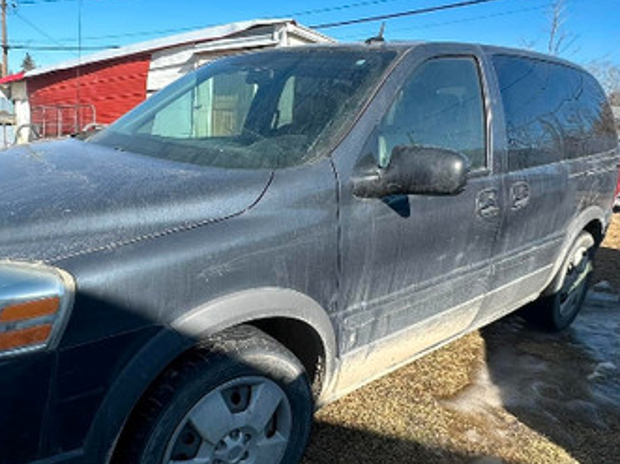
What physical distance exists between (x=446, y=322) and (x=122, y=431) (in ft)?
5.81

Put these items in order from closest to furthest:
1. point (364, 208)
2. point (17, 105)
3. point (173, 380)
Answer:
1. point (173, 380)
2. point (364, 208)
3. point (17, 105)

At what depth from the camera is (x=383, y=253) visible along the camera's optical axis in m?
2.24

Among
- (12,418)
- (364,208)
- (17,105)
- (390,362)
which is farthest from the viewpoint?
(17,105)

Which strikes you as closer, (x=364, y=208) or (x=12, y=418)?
(x=12, y=418)

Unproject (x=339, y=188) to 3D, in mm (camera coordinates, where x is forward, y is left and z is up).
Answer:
(2019, -94, 167)

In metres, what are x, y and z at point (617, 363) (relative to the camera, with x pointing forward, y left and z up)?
(4.04, -1.97, -0.87)

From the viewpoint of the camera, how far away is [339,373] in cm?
226

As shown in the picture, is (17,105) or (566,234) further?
(17,105)

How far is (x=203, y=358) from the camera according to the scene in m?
1.69

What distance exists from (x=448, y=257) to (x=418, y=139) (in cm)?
57

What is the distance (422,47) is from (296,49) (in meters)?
0.64

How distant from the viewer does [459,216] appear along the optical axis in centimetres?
263

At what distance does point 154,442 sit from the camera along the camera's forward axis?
160cm

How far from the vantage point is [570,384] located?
365 cm

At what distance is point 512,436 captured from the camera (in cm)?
299

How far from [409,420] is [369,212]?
1.38 m

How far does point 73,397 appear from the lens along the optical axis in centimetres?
138

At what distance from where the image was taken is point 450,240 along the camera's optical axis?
2.61 metres

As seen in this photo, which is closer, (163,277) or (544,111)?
(163,277)

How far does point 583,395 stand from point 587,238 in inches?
48.8

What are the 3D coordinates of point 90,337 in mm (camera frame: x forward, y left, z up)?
(1361, 603, -292)

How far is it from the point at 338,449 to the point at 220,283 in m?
1.36
